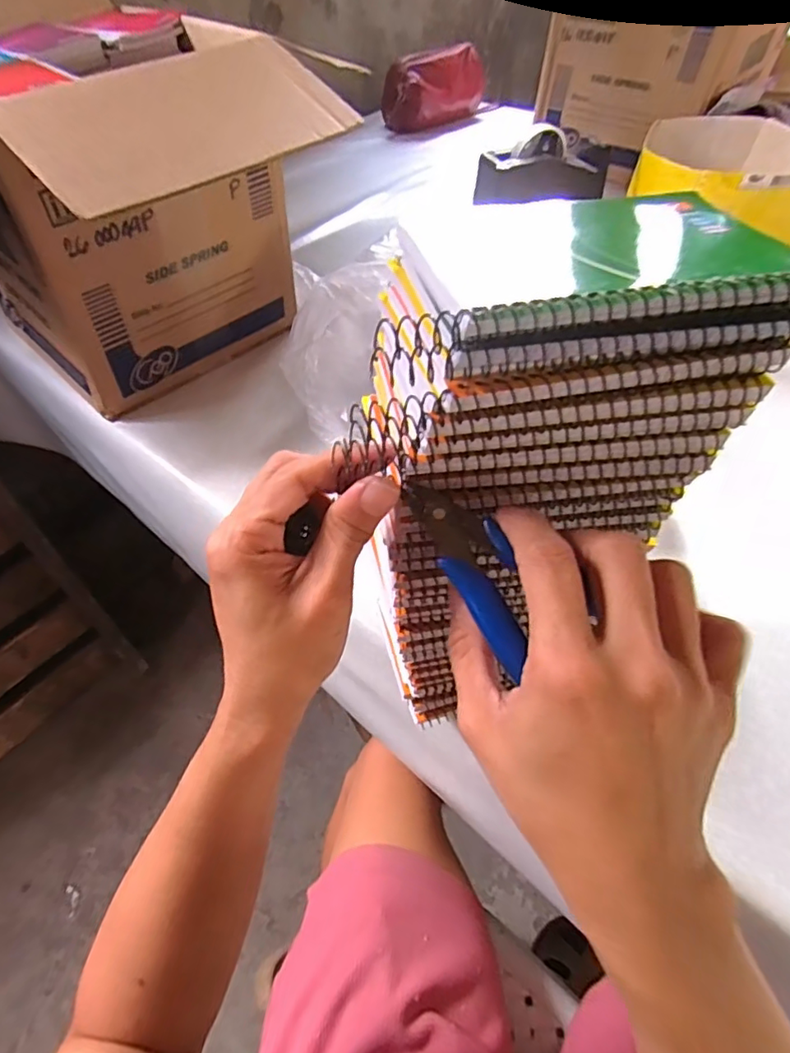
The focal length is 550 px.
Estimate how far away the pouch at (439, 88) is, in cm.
116.3
